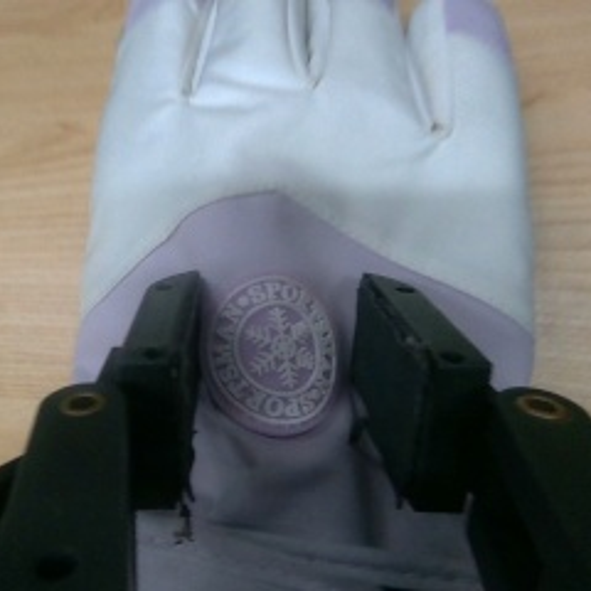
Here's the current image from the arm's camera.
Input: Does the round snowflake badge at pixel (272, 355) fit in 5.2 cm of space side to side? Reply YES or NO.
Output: YES.
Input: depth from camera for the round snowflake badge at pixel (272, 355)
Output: About 3.8 in from the camera.
